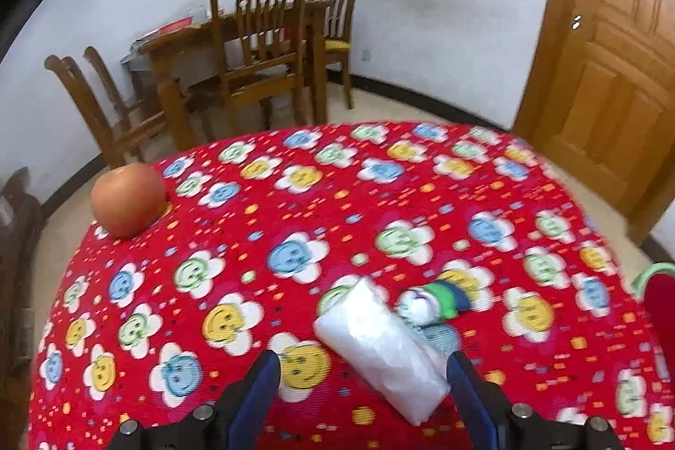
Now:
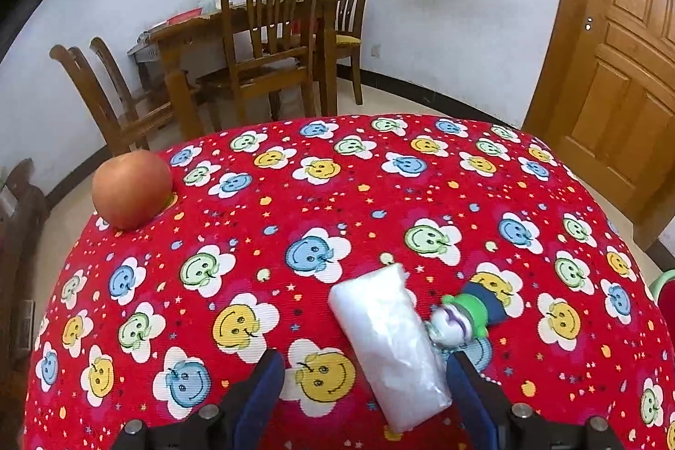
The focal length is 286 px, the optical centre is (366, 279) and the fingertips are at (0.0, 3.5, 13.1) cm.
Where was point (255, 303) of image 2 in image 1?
[241, 302]
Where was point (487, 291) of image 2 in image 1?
[454, 287]
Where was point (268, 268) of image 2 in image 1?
[252, 271]
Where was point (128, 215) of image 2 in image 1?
[126, 224]
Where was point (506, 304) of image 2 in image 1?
[472, 299]
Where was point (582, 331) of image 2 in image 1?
[553, 323]
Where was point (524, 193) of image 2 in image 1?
[498, 194]
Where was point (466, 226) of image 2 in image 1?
[437, 226]
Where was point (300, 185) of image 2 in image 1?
[283, 193]
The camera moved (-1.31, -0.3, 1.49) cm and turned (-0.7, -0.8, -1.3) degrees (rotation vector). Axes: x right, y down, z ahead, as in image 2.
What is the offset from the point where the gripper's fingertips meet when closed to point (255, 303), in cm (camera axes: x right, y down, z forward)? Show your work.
Match in image 1: (241, 302)
Lens distortion: too large to triangulate
Depth ≈ 14.7 cm
Right of the camera ≈ -6.0 cm
Down from the camera ≈ 1.3 cm
Offset = (right, down, depth) - fingertips = (-6.0, 1.3, 14.7) - (0.0, 3.5, 13.1) = (-6.0, -2.2, 1.6) cm
Would the fingertips close on that exact spot? no
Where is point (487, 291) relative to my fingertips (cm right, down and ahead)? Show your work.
Match in image 1: (454, 287)
Lens distortion: too large to triangulate
Depth ≈ 14.1 cm
Right of the camera ≈ 6.3 cm
Down from the camera ≈ 0.6 cm
Offset = (right, down, depth) - fingertips = (6.3, 0.6, 14.1) - (0.0, 3.5, 13.1) = (6.3, -2.9, 1.0) cm
Would the fingertips close on that exact spot? no
